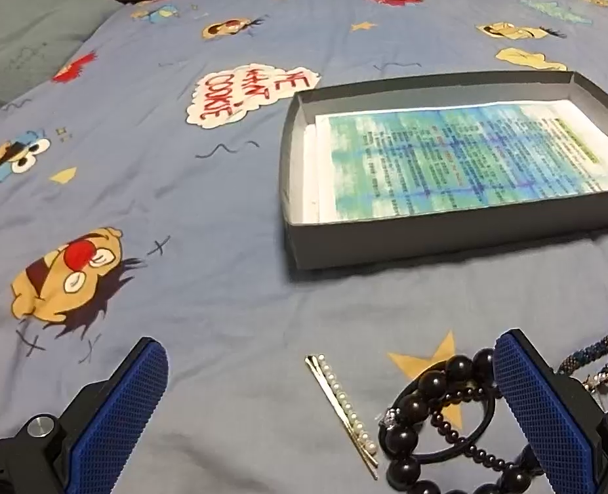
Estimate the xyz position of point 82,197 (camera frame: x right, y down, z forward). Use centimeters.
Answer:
(-20.7, -4.3, 33.4)

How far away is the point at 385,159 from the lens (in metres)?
0.315

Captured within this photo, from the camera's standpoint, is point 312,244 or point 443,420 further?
point 312,244

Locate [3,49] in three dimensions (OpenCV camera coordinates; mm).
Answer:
(-624, -387, 580)

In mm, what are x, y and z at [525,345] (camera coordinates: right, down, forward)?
(57, 27, 92)

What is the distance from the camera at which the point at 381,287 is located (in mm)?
225

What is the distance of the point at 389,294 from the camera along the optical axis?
0.723 feet

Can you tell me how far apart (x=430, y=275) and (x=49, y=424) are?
20.4cm

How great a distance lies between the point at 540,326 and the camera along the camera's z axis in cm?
18.8

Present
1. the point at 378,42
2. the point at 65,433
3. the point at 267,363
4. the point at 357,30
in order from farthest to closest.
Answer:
1. the point at 357,30
2. the point at 378,42
3. the point at 267,363
4. the point at 65,433

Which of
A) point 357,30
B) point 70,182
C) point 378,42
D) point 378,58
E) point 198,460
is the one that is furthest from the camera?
point 357,30

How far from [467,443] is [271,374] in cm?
10.2

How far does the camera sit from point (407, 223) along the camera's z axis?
0.701ft

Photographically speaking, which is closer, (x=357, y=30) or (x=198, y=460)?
(x=198, y=460)

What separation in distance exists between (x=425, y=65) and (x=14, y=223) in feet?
1.600

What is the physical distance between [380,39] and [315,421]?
52.5cm

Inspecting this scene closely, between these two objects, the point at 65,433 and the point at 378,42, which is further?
the point at 378,42

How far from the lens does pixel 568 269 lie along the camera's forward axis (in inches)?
8.11

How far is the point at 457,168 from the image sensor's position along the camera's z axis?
291mm

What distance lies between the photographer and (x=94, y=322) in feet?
0.758

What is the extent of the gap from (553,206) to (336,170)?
16.7 cm

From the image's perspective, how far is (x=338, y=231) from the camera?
220 mm

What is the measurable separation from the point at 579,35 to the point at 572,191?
48.1 cm
